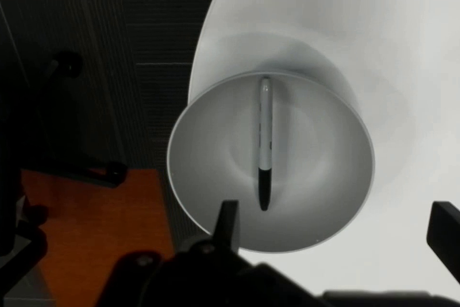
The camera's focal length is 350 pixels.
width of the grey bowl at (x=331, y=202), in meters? My estimate is 0.172 meters.
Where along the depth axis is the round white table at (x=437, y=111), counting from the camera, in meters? I'd say 0.326 meters.
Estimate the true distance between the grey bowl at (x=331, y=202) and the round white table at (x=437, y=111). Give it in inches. That's roughly 5.1 inches.
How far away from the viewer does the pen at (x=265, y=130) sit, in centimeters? 31.7 centimeters, roughly.
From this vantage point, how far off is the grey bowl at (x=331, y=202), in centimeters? Roughly 34.3 centimeters from the viewpoint.
